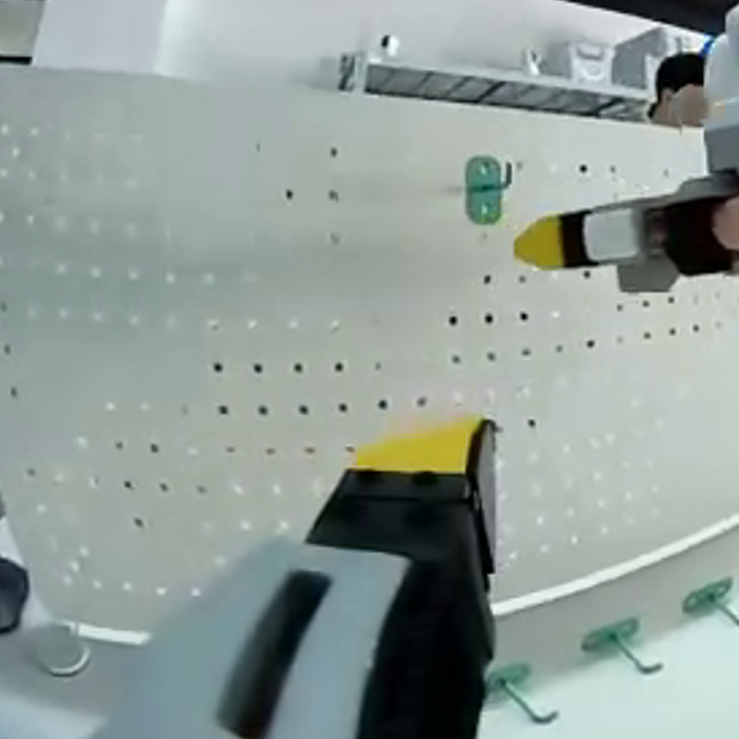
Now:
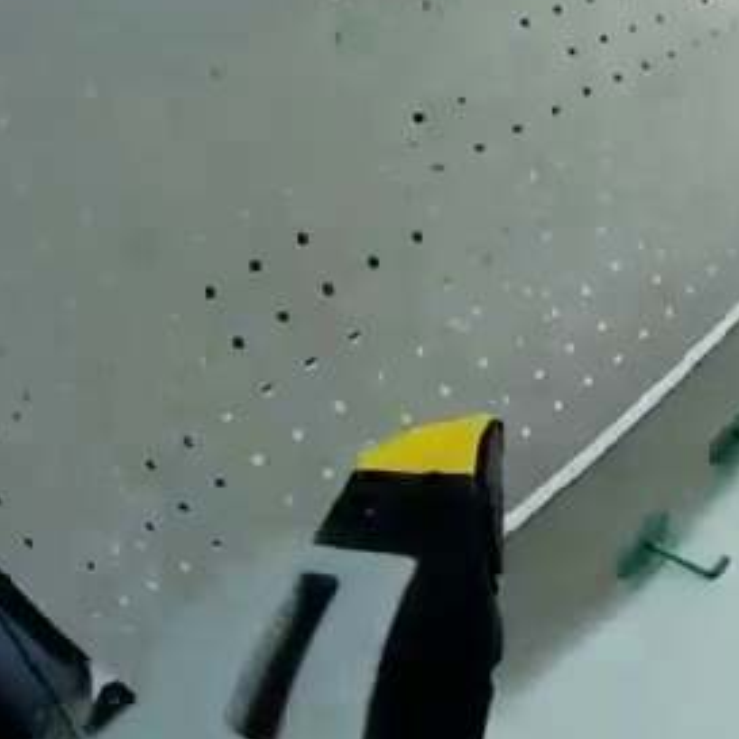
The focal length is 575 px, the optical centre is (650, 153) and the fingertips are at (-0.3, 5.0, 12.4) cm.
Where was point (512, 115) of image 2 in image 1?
[526, 341]
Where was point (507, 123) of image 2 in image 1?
[520, 345]
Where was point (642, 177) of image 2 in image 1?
[618, 419]
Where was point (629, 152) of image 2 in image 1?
[613, 396]
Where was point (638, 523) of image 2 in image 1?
[503, 668]
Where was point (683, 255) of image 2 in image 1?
[632, 492]
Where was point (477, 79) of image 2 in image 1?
[507, 306]
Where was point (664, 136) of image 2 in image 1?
[648, 392]
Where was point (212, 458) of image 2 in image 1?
[168, 469]
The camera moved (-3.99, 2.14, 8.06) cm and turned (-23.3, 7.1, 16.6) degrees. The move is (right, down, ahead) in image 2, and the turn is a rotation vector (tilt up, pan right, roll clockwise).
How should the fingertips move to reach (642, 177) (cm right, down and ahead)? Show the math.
In image 1: (618, 419)
Lens distortion: too large to triangulate
Depth by eye ~ 36.1 cm
Right of the camera = (x - centre x) * depth / focal length = (642 - 650) * 36.1 / 575 = -0.5 cm
Down from the camera = (y - centre y) * depth / focal length = (177 - 153) * 36.1 / 575 = 1.5 cm
From the fingertips = (right, down, depth) - fingertips = (-0.5, 1.5, 36.1) - (-0.3, 5.0, 12.4) = (-0.2, -3.5, 23.7) cm
Between the fingers? no
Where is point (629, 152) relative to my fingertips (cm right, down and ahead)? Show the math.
In image 1: (613, 396)
Lens distortion: large, but it has little effect on this depth
Without the rotation = (613, 396) rotated by (23.3, -7.1, -16.6) degrees = (580, 163)
Disparity in x = 580 - 629 = -49 px
Pixels from centre = 580 - 650 = -70 px
Depth = (focal length * move right - pixels from centre * move ahead) / disparity = (575 * (-3.99) - (-70) * 8.06) / (-49) = (-2294.25 - (-564.2)) / (-49) = -1730.05 / (-49) = 35.3 cm
Right of the camera = (x - centre x) * depth / focal length = (629 - 650) * 35.3 / 575 = -1.3 cm
Down from the camera = (y - centre y) * depth / focal length = (152 - 153) * 35.3 / 575 = -0.1 cm
From the fingertips = (right, down, depth) - fingertips = (-1.3, -0.1, 35.3) - (-0.3, 5.0, 12.4) = (-1.0, -5.1, 22.9) cm
Between the fingers? no
